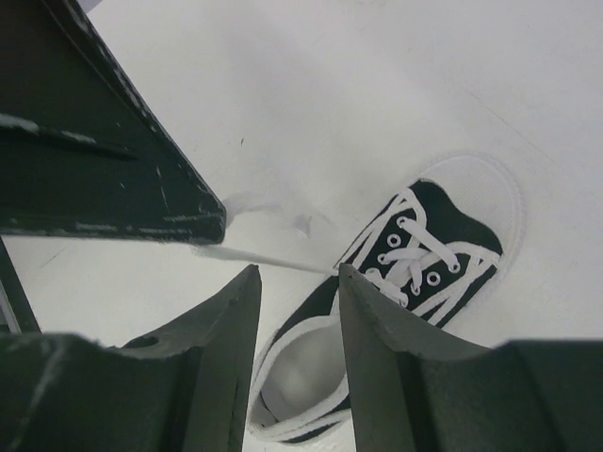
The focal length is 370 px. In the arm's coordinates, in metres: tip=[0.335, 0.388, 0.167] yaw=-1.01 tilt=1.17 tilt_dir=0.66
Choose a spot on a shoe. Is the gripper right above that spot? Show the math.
Shoe: at (428, 250)
Where the gripper would land: (333, 294)
Error right in the image ≈ 0.059 m
Error up in the image ≈ 0.028 m
Image right, in the arm's axes = (cos(yaw), sin(yaw)) = (cos(-1.01), sin(-1.01)) = (0.532, -0.847)
Image up, in the arm's axes = (-sin(yaw), cos(yaw)) = (0.847, 0.532)
Move = error right × image right + error up × image up = 0.059 × (0.532, -0.847) + 0.028 × (0.847, 0.532) = (0.055, -0.035) m
Goal = tip + move = (0.335, 0.388) + (0.055, -0.035) = (0.390, 0.353) m
Distance to move = √(0.055² + (-0.035)²) = 0.065 m
Lined up (within 0.02 m)? 0.065 ≥ 0.02, so no
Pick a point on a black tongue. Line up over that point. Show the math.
Black tongue: at (448, 225)
Where the gripper would land: (333, 294)
Error right in the image ≈ 0.075 m
Error up in the image ≈ 0.045 m
Image right, in the arm's axes = (cos(yaw), sin(yaw)) = (cos(-1.01), sin(-1.01)) = (0.532, -0.847)
Image up, in the arm's axes = (-sin(yaw), cos(yaw)) = (0.847, 0.532)
Move = error right × image right + error up × image up = 0.075 × (0.532, -0.847) + 0.045 × (0.847, 0.532) = (0.078, -0.040) m
Goal = tip + move = (0.335, 0.388) + (0.078, -0.040) = (0.413, 0.348) m
Distance to move = √(0.078² + (-0.040)²) = 0.088 m
Lined up already (within 0.02 m)? 0.088 ≥ 0.02, so no
